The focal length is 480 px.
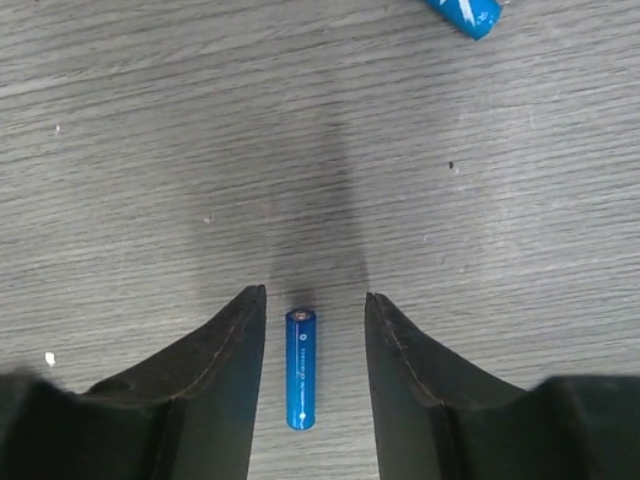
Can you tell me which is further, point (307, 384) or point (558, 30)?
point (307, 384)

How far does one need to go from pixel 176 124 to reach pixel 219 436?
9.5 centimetres

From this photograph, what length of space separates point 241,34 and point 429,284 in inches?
3.75

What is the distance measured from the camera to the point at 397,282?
0.517 ft

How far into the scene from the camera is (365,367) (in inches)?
6.61

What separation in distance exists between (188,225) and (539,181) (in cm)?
11.0

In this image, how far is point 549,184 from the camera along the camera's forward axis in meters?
0.14

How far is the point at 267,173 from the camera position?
14.8cm

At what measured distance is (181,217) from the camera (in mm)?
154

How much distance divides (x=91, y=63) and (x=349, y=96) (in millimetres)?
76

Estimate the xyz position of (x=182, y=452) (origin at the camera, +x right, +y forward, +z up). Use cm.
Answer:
(-1.8, 6.4, -2.8)

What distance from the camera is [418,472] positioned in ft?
0.23

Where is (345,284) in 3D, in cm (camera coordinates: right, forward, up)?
(0.8, 15.8, -1.5)

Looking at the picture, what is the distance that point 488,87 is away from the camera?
138 millimetres

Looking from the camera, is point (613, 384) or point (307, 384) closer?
point (613, 384)

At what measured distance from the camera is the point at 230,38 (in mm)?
137

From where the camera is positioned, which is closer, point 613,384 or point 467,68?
point 613,384

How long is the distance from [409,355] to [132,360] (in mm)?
117

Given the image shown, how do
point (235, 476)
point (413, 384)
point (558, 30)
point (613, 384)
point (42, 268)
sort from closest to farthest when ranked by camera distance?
point (613, 384), point (413, 384), point (235, 476), point (558, 30), point (42, 268)

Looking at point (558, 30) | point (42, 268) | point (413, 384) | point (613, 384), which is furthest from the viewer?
point (42, 268)

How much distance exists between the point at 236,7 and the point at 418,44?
5.2cm

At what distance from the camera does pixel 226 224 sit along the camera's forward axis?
154 millimetres

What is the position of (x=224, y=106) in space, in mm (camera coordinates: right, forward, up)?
(-28, 143, 40)
